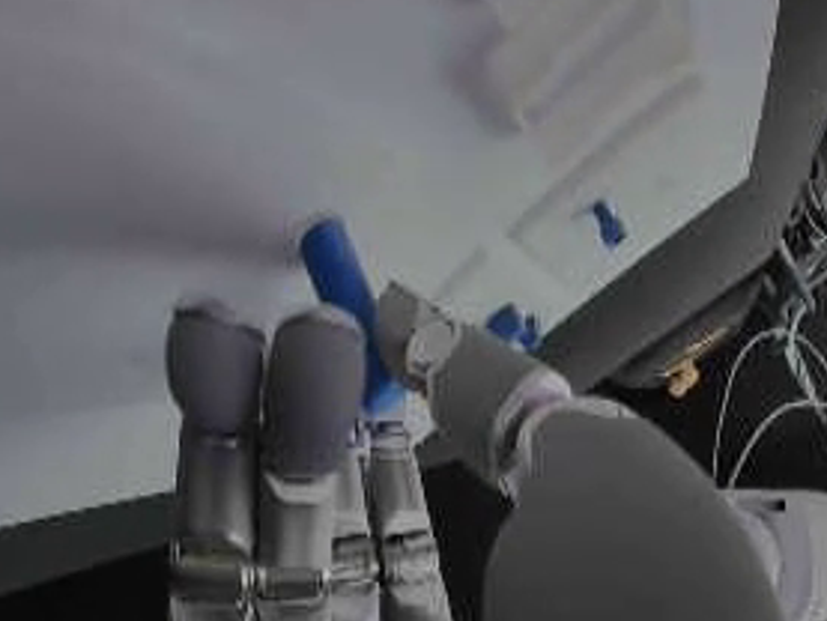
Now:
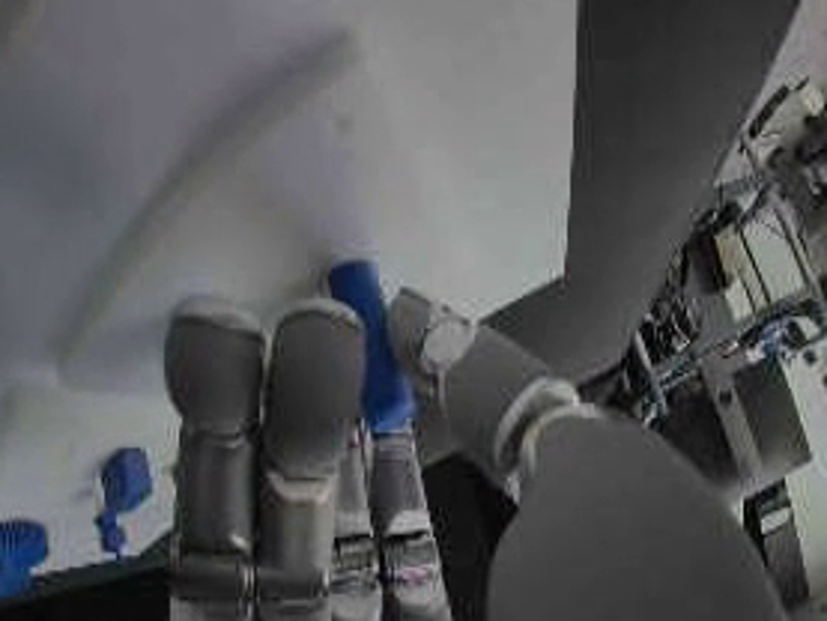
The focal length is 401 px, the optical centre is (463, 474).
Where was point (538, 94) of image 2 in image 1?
[753, 87]
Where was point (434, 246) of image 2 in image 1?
[695, 170]
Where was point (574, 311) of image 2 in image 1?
[749, 209]
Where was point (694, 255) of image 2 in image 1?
[820, 151]
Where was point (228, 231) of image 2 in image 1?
[628, 162]
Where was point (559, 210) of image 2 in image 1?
[753, 141]
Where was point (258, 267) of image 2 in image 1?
[628, 183]
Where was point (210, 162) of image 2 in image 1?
[639, 128]
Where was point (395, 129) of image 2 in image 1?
[700, 113]
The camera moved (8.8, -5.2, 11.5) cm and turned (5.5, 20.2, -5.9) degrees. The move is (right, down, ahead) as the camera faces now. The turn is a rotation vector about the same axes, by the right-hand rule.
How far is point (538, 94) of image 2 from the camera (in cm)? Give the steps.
Match in image 1: (753, 87)
Lens distortion: too large to triangulate
Depth ~ 9.1 cm
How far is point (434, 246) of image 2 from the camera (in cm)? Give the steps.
Match in image 1: (695, 170)
Lens distortion: too large to triangulate
Depth ~ 13.7 cm
